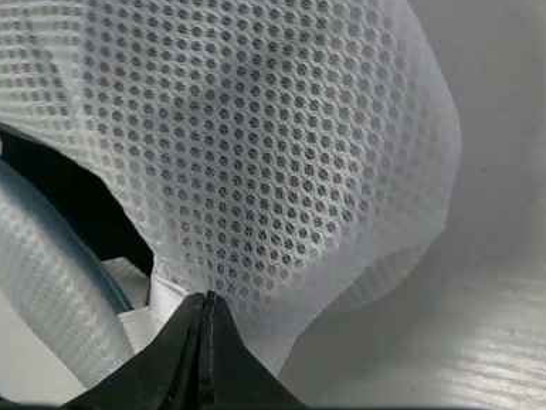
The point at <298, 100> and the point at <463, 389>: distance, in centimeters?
10.6 centimeters
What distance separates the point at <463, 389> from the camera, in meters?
0.179 meters
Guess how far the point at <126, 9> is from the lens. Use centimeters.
14.8 centimeters
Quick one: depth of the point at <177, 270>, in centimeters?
14.7 centimeters
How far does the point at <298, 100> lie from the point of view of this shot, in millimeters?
152 millimeters
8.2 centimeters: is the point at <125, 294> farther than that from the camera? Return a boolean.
true
